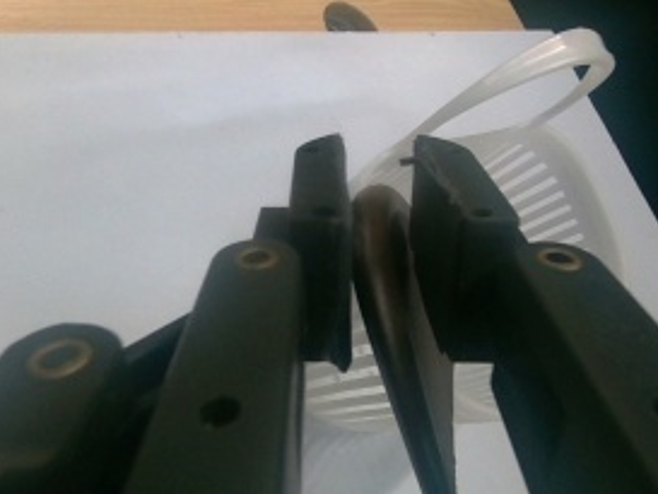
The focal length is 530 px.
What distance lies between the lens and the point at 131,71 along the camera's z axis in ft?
0.741

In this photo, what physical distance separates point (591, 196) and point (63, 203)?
0.211 m

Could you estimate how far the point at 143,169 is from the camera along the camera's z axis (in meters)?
0.212

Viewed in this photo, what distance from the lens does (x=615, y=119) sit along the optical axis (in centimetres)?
53.2

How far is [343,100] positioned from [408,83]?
62 mm

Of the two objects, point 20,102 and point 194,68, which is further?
point 194,68

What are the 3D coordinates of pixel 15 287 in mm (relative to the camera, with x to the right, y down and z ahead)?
(-102, 13, 174)

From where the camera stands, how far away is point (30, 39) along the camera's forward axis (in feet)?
0.674

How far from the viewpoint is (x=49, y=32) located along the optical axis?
232 mm

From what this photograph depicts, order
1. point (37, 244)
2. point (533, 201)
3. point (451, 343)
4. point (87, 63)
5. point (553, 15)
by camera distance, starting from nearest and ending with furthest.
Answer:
point (451, 343), point (37, 244), point (87, 63), point (533, 201), point (553, 15)

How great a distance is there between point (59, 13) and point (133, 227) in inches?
4.58

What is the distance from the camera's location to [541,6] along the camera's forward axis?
517mm

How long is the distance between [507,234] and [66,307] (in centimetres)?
15.5

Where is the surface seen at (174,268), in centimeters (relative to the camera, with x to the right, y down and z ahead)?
(-6.0, 0.8, 20.5)

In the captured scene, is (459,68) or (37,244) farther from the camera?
(459,68)

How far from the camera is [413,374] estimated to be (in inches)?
3.58

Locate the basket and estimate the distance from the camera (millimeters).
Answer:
(545, 184), 231 millimeters

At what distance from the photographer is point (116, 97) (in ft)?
0.714
